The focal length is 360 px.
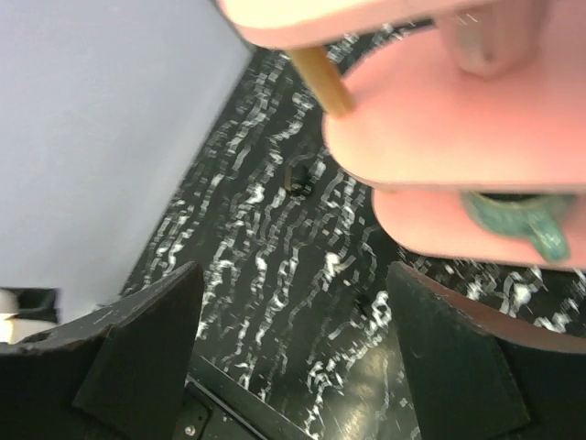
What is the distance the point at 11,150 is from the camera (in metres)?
0.600

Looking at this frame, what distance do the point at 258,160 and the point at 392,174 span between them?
43.3 centimetres

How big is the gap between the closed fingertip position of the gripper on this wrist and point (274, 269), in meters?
0.434

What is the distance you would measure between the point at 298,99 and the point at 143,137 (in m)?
0.342

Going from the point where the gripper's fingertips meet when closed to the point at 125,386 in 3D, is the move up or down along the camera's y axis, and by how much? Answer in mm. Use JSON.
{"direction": "down", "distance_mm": 19}

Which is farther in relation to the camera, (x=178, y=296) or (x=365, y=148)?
(x=365, y=148)

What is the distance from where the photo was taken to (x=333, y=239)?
1.791ft

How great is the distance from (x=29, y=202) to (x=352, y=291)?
23.17 inches

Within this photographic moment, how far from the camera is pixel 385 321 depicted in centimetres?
45.8

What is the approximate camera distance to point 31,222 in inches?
25.45

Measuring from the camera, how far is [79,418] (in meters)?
0.068

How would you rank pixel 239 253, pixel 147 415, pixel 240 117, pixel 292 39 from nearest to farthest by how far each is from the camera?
pixel 147 415 < pixel 292 39 < pixel 239 253 < pixel 240 117

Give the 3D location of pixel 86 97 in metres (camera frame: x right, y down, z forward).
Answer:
(-0.393, -0.236, 0.664)

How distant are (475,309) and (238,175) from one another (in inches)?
25.90

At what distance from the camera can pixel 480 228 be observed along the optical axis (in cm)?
41.2

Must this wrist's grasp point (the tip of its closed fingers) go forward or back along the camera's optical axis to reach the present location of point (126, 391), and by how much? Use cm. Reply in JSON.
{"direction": "back", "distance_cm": 6.5}

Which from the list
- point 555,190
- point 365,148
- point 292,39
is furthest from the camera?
point 365,148

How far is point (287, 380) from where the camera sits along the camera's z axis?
490 millimetres

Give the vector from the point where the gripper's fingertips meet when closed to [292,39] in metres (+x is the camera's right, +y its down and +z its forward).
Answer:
(0.000, -0.120, 0.046)

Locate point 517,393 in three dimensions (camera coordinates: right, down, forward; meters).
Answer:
(0.037, 0.029, 0.060)

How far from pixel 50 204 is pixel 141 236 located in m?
0.186

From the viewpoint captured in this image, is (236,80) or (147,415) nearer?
(147,415)

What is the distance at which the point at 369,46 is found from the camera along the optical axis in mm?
682

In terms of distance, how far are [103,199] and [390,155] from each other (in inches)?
24.88

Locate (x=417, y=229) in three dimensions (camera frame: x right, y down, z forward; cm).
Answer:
(15.3, 0.7, 45.4)

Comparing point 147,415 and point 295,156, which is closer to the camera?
point 147,415

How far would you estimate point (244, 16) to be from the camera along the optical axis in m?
0.211
